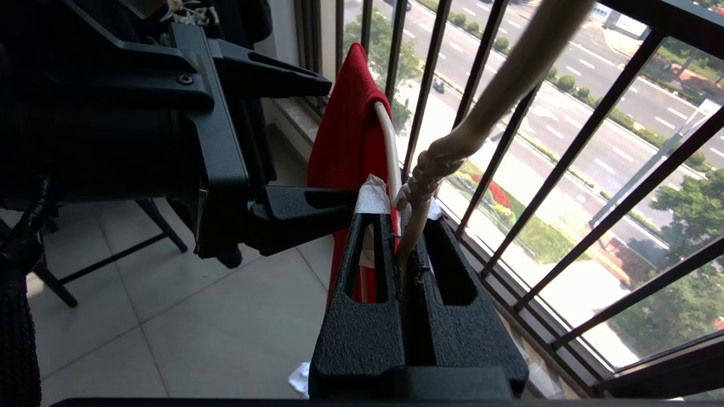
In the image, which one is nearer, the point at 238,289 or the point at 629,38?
the point at 629,38

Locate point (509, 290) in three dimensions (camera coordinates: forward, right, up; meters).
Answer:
(1.035, 0.395, -0.227)

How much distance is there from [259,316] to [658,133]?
4.073ft

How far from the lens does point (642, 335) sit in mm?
813

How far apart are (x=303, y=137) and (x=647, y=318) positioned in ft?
4.151

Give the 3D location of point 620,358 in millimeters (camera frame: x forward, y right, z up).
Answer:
(894, 610, -361)

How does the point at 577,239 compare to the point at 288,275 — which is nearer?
the point at 577,239

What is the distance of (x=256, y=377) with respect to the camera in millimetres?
1201

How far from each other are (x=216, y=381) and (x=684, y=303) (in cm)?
125.0

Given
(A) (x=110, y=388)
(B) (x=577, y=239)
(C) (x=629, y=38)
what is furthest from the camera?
(A) (x=110, y=388)

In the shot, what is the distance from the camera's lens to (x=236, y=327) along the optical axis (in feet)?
4.263

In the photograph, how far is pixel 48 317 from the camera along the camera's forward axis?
1249 mm

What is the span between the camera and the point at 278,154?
1736 millimetres

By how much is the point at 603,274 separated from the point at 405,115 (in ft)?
2.275

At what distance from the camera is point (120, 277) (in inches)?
53.99

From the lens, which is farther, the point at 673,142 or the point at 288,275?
the point at 288,275

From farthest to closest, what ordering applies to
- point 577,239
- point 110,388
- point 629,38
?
point 110,388
point 577,239
point 629,38

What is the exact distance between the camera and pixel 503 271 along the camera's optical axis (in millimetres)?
1049

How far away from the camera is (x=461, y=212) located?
3.663 feet

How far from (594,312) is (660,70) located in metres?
0.560

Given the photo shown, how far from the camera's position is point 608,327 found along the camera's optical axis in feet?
2.840

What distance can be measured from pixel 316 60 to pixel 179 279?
98.3cm

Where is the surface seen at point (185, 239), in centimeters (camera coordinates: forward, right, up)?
(147.9, -73.8, -12.2)
